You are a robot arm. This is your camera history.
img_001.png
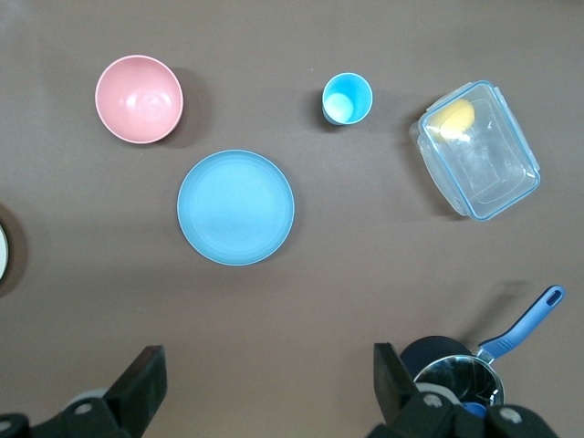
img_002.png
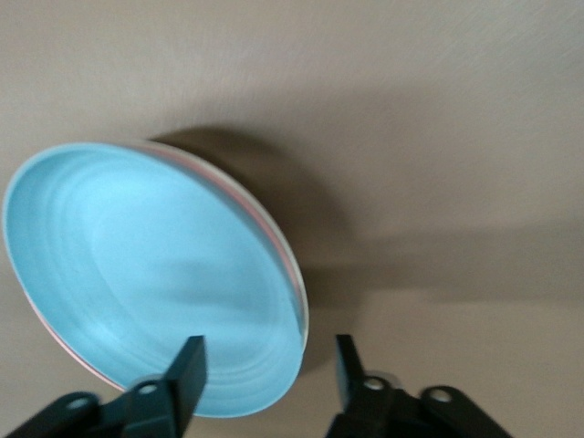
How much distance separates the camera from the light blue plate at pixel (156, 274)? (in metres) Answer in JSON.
{"result_m": 0.225}
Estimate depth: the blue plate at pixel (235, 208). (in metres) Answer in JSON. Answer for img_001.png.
{"result_m": 0.627}
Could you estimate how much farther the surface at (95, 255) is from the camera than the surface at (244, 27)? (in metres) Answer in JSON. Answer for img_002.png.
{"result_m": 0.052}
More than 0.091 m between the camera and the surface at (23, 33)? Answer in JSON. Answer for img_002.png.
{"result": true}
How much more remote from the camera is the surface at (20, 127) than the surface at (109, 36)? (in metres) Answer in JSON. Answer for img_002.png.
{"result_m": 0.045}
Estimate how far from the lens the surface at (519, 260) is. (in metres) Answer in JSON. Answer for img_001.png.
{"result_m": 0.660}
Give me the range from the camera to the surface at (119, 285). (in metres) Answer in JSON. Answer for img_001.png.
{"result_m": 0.637}
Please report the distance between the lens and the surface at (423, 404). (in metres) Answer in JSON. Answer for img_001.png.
{"result_m": 0.102}
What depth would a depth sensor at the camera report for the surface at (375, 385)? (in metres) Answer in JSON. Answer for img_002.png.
{"result_m": 0.111}
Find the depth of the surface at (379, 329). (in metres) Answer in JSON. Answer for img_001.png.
{"result_m": 0.666}
